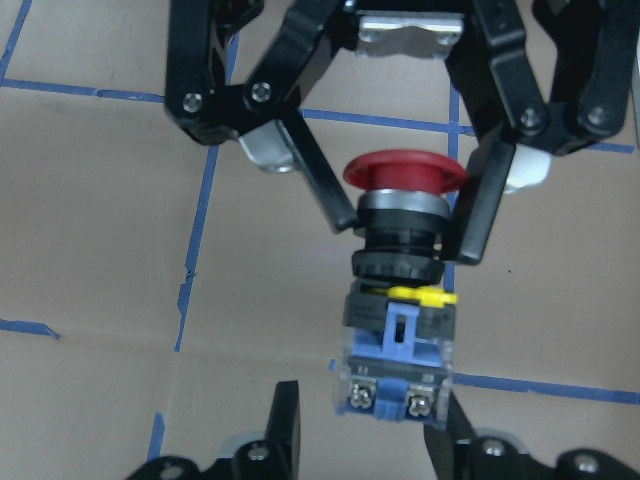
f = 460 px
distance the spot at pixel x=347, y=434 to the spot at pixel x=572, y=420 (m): 0.193
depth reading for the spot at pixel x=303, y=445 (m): 0.387
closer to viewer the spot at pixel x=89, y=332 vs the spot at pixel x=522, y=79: spot at pixel x=522, y=79
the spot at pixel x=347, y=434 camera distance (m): 0.390
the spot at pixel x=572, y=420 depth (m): 0.396
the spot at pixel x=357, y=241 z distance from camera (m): 0.440
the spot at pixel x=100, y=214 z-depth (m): 0.444
